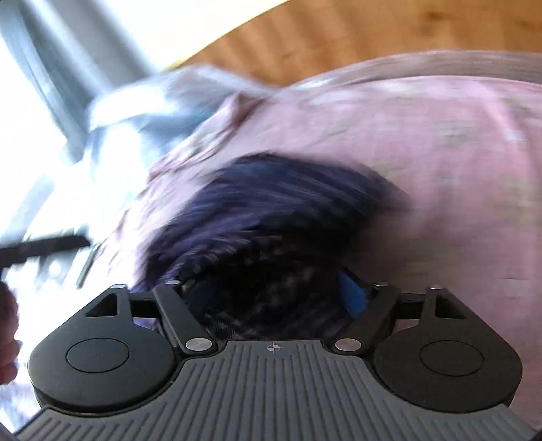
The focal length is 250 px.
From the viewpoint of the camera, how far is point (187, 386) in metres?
0.045

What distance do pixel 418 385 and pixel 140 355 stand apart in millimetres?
67

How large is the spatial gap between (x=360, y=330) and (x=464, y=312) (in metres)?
0.042

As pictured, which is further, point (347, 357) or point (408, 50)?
point (408, 50)

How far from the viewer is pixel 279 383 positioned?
48 millimetres

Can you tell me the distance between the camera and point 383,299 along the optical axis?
0.277ft

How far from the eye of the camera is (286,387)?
0.155 ft

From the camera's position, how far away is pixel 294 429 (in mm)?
36

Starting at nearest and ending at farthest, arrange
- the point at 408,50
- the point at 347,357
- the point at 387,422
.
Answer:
the point at 387,422
the point at 347,357
the point at 408,50

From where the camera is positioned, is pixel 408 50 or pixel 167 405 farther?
pixel 408 50

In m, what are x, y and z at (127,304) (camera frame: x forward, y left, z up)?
(0.075, 0.052, -0.026)

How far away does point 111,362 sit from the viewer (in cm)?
4.7

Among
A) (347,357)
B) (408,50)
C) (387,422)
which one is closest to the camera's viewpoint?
(387,422)

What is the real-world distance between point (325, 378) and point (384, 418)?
1.7cm

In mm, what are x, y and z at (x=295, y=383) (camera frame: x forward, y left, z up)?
(48, -4, -33)

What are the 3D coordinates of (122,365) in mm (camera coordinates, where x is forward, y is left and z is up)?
(47, 38, -33)

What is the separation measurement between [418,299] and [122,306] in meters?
0.108

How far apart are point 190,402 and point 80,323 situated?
4.9cm

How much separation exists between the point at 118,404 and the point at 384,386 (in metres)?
0.059

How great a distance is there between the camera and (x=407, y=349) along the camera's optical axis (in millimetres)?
55

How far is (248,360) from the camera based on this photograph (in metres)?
0.055

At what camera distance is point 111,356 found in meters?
0.049
